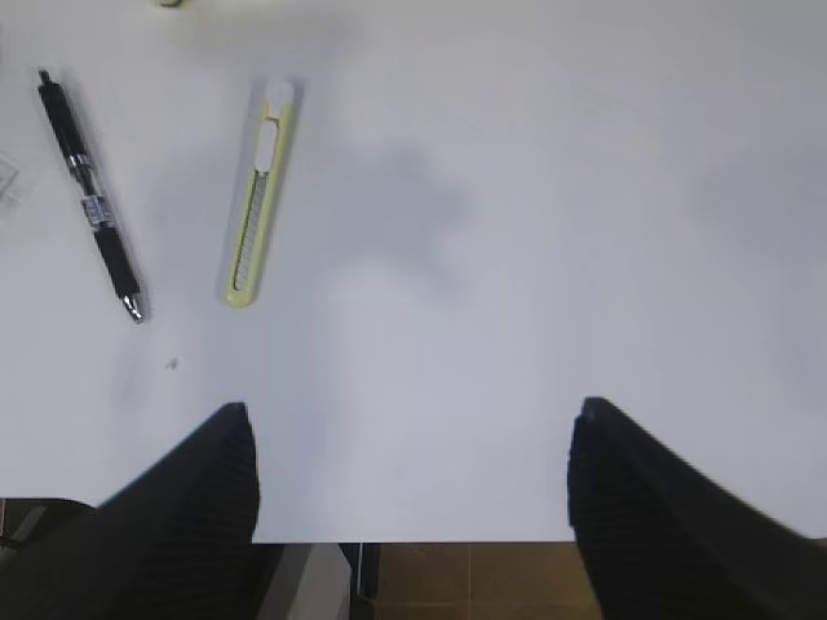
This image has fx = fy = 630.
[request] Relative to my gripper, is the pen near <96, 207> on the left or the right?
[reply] left
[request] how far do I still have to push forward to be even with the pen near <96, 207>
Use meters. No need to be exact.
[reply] 0.23 m
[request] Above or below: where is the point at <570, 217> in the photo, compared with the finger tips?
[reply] above
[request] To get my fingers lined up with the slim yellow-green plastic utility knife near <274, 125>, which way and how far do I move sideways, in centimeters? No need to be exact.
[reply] 7 cm to the left
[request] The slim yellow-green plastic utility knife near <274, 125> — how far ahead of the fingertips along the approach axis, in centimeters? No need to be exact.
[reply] 25 cm
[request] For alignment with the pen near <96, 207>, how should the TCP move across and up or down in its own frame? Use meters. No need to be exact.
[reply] 0.16 m to the left, 0.03 m down
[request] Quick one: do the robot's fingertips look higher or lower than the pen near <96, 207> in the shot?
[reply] lower
